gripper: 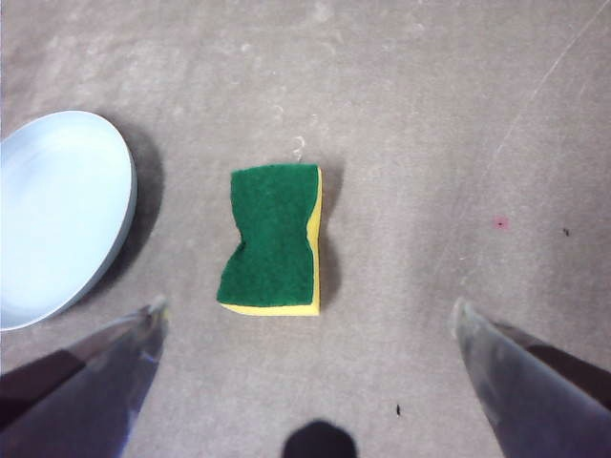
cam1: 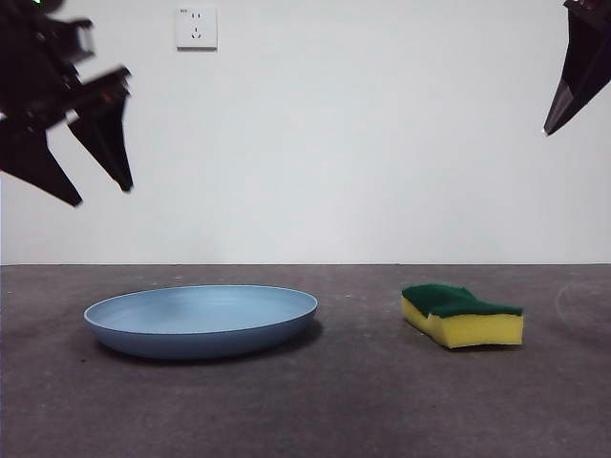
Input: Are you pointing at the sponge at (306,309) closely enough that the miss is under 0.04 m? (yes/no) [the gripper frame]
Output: no
